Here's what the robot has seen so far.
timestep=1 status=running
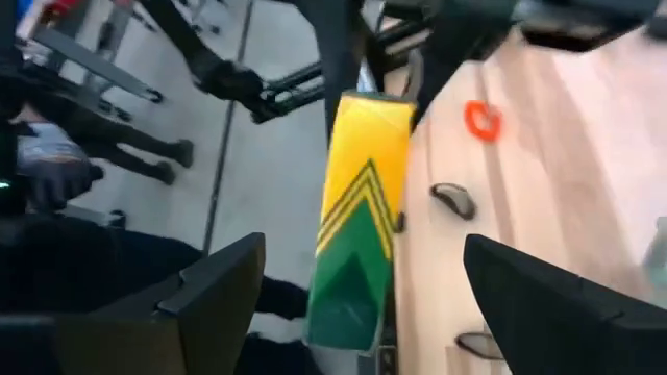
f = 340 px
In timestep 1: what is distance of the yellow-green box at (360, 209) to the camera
12 cm.
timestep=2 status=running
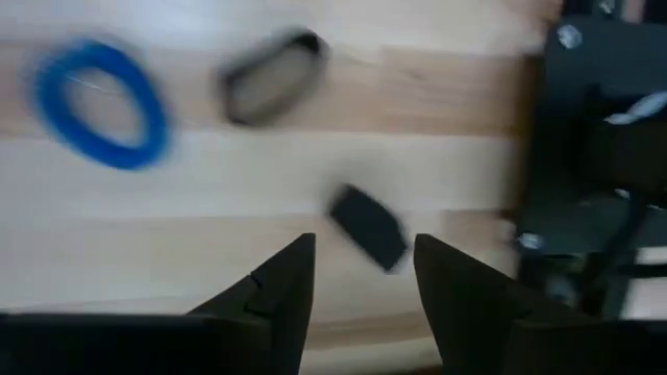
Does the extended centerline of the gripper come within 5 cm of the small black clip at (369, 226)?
Yes.
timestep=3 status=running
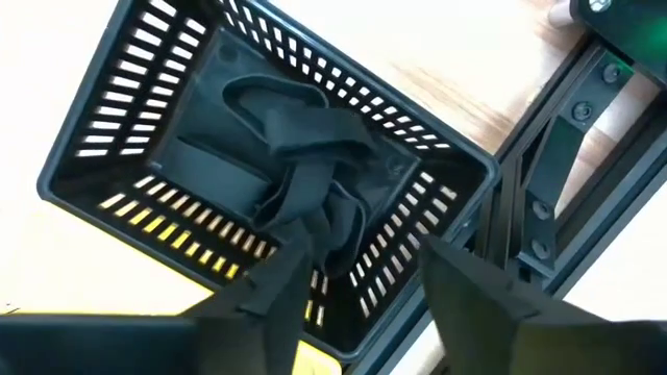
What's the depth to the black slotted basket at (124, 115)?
15 cm.
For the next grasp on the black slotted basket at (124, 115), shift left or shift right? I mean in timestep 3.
Left.
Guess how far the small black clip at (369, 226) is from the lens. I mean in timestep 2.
18 cm.
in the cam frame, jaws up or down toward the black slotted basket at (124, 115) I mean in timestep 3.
Up.
